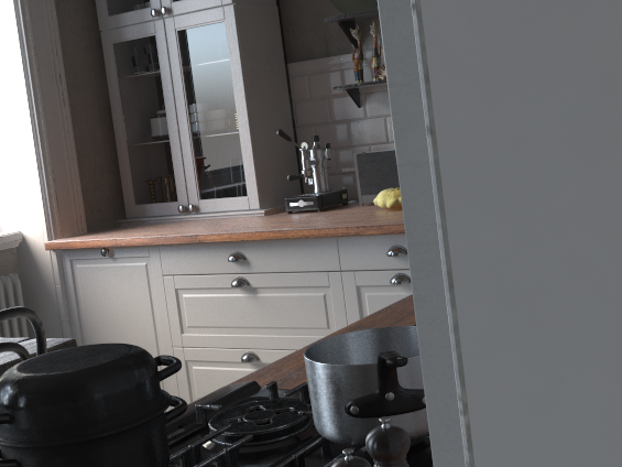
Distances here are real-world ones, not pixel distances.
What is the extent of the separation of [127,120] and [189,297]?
3.58 feet

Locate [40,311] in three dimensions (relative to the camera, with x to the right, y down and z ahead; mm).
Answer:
(-1234, 351, 4509)

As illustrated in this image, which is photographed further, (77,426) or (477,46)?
(77,426)

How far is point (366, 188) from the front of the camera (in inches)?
161

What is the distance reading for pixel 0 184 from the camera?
451 cm

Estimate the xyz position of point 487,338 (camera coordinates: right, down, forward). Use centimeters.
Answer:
(8, 5, 46)

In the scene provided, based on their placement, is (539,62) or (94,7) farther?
(94,7)

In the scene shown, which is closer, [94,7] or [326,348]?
[326,348]

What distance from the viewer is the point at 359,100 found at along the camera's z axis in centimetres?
433

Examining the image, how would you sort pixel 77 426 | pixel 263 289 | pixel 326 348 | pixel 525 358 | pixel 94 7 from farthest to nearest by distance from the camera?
pixel 94 7
pixel 263 289
pixel 326 348
pixel 77 426
pixel 525 358

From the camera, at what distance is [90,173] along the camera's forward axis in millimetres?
4634

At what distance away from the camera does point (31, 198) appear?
442cm

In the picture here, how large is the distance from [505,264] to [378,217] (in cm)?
319

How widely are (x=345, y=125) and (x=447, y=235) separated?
398 centimetres

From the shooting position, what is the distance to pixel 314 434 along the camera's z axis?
1.26 m

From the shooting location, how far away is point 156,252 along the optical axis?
4.05 metres

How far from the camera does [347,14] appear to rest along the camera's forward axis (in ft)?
13.5

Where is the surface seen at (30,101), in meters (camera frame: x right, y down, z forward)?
(-1.25, -0.59, 4.34)

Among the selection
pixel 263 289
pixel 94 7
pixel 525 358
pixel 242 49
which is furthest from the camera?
pixel 94 7

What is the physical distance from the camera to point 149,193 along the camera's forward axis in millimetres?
4640

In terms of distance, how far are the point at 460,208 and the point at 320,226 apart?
3.13m

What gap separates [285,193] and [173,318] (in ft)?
2.63

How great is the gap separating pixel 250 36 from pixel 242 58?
12 centimetres
